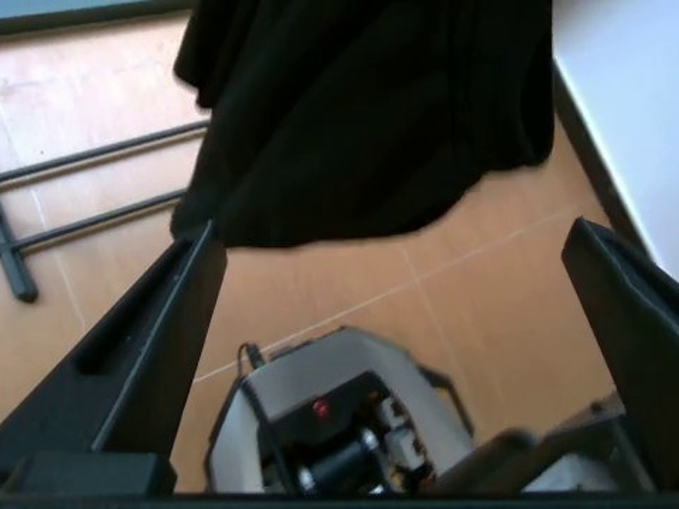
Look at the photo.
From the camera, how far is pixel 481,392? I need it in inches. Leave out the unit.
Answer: 51.7
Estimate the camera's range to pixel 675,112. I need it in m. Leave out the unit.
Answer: 1.339
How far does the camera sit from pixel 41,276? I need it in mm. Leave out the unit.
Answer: 1060
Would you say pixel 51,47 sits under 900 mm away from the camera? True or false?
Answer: false
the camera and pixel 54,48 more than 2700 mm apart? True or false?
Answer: false
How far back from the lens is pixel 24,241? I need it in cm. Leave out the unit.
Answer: 104.6
